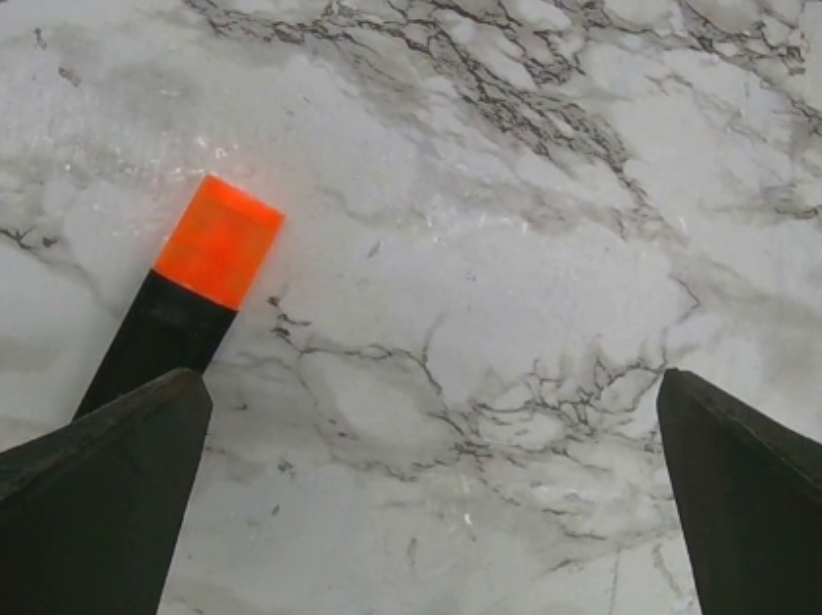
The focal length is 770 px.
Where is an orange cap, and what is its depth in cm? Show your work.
Position in the image: (215, 250)
Edge pixels: (193, 292), (245, 193)
Size in pixels = √((245 - 193)² + (292 - 193)²) = 112 px
Physical size ≈ 3.2 cm
Distance from the camera = focal length × physical size / size in pixels = 770 × 3.2 / 112 = 22.0 cm
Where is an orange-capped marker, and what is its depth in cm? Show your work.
Position in the image: (180, 315)
Edge pixels: (140, 292), (221, 335)
Size in pixels = √((221 - 140)² + (335 - 292)²) = 92 px
Physical size ≈ 2.6 cm
Distance from the camera = focal length × physical size / size in pixels = 770 × 2.6 / 92 = 21.8 cm
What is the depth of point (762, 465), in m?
0.098
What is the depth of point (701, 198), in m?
0.293
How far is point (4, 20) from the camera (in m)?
0.214
